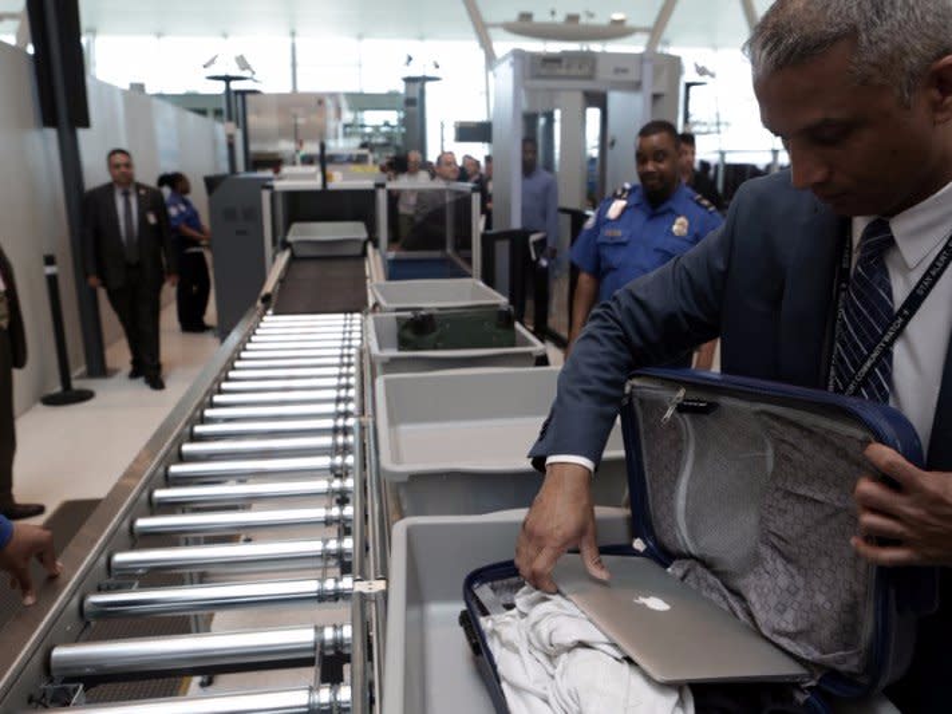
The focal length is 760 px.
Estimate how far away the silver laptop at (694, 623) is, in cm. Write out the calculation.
Edge pixels: (553, 571), (807, 676)
Actual size: about 32.3 cm
Apparent size = sqrt((807 - 553)^2 + (676 - 571)^2) = 275 px
Depth = focal length * actual size / apparent size = 760 * 32.3 / 275 = 89.3 cm
